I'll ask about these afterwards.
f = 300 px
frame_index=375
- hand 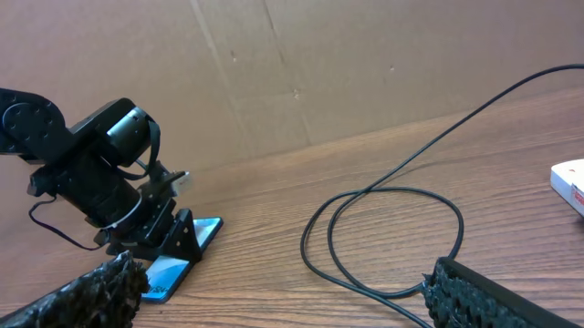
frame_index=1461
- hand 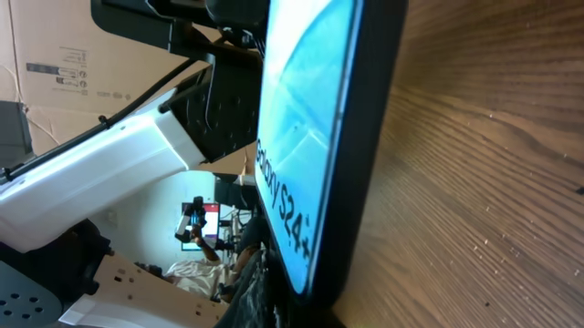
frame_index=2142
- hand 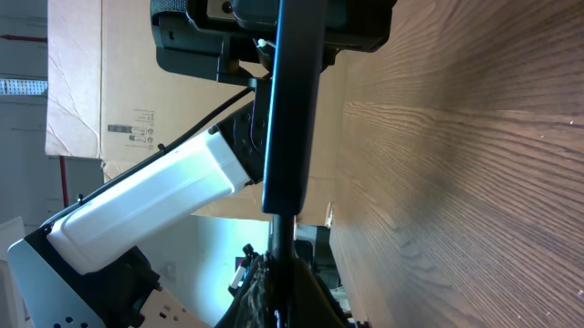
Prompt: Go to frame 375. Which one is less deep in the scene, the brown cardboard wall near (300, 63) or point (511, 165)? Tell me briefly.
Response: Going with point (511, 165).

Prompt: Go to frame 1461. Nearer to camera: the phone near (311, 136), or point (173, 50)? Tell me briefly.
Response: Looks like the phone near (311, 136).

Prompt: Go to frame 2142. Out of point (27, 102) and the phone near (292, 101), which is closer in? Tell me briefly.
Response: The phone near (292, 101), by the look of it.

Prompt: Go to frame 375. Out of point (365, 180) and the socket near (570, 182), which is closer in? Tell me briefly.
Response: That would be the socket near (570, 182).

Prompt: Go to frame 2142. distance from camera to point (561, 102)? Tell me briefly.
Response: Estimated at 18 centimetres.

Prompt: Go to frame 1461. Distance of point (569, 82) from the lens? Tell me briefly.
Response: I'd estimate 16 centimetres.

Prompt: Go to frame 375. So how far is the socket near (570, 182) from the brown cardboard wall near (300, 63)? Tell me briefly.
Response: Roughly 44 centimetres in a straight line.

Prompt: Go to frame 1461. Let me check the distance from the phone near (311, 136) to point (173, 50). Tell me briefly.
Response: It's about 18 centimetres.

